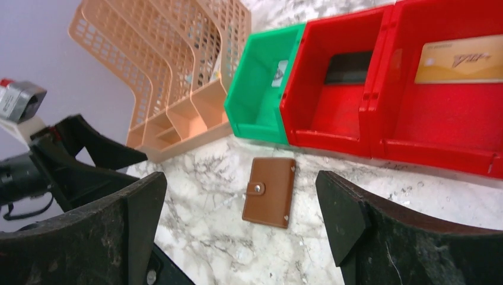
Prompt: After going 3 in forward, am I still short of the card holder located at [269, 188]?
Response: Yes

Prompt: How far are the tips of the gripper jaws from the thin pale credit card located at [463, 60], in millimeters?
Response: About 315 mm from the thin pale credit card located at [463, 60].

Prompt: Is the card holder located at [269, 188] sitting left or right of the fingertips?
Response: It's right for the card holder located at [269, 188].

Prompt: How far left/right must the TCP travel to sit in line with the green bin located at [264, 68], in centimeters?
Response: 3.2 cm to the right, roughly.

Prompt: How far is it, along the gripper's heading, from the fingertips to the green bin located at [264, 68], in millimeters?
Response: Close to 332 mm.

